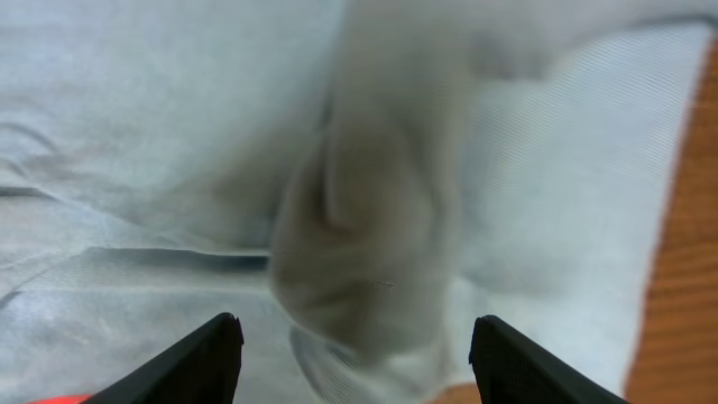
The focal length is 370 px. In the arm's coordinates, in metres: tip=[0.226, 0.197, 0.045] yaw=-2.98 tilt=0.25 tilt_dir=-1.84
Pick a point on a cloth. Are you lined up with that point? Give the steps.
Cloth: pixel (163, 93)
Going straight down, the gripper lands at: (343, 265)
Error right in the image ≈ -0.061 m
Error up in the image ≈ 0.064 m
Image right, in the arm's axes = (cos(yaw), sin(yaw)) = (cos(-2.98), sin(-2.98)) = (-0.987, -0.161)
Image up, in the arm's axes = (-sin(yaw), cos(yaw)) = (0.161, -0.987)
Move = error right × image right + error up × image up = -0.061 × (-0.987, -0.161) + 0.064 × (0.161, -0.987) = (0.071, -0.053) m
Goal = tip + move = (0.226, 0.197) + (0.071, -0.053) = (0.297, 0.144) m
Distance to move = √(0.071² + (-0.053)²) = 0.089 m
Lined up (within 0.02 m)? 0.089 ≥ 0.02, so no
